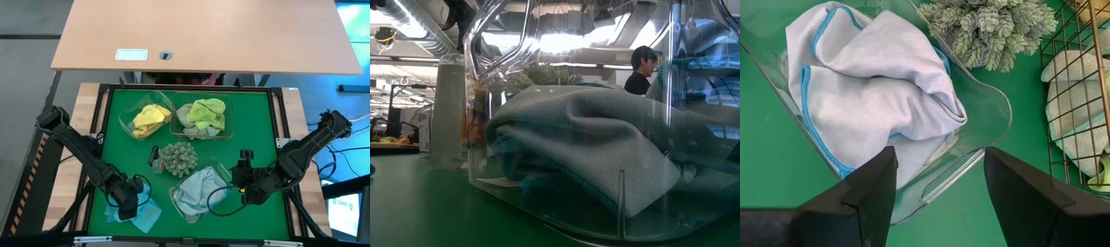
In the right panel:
Find the distance between the blue towel near (x=874, y=82) and the camera. Give it in inches. Round it. Leave out the unit.

10

So how long's the blue towel near (x=874, y=82) (inches)? Round it. Leave out the unit.

9

how wide the blue towel near (x=874, y=82) is (inches)? Round it. Leave out the unit.

6

